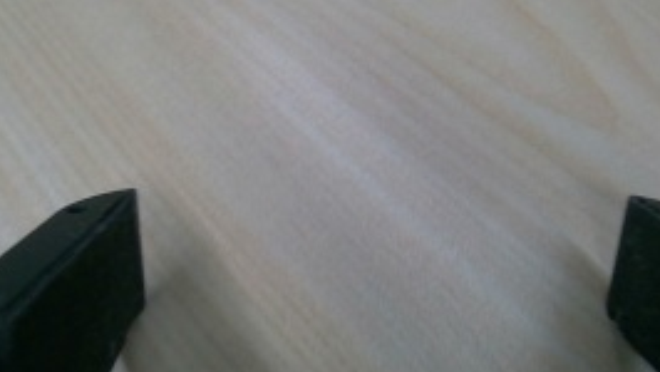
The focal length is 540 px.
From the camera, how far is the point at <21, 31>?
Roughly 12.6 centimetres from the viewpoint.
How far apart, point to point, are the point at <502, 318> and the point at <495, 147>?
3.6 centimetres or so.
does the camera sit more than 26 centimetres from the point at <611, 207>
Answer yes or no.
No.
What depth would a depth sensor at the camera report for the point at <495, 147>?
11.6 centimetres.
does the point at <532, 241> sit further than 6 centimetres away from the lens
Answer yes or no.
Yes.
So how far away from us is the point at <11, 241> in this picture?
Roughly 10.5 centimetres.
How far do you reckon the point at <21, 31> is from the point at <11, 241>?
Roughly 5.3 centimetres.
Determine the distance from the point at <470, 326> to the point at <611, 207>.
They're about 4.0 centimetres apart.
